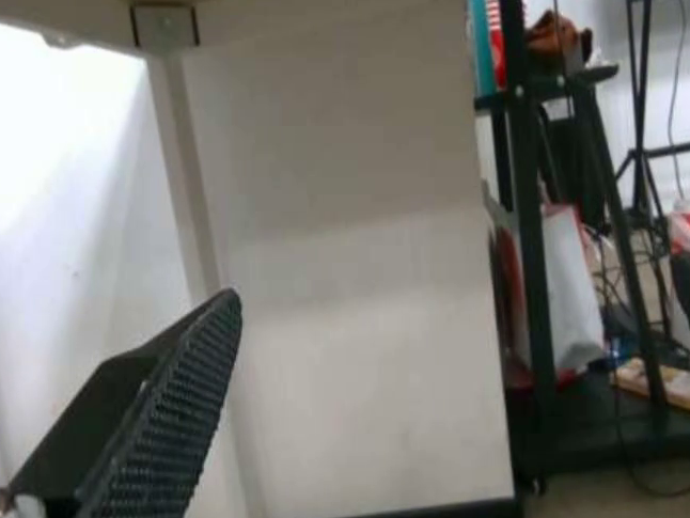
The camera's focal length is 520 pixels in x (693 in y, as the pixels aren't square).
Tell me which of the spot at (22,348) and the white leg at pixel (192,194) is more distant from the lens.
spot at (22,348)
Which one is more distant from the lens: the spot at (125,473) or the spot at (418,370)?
spot at (418,370)
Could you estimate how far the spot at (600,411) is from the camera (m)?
0.992
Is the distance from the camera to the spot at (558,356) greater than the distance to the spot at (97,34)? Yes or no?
Yes
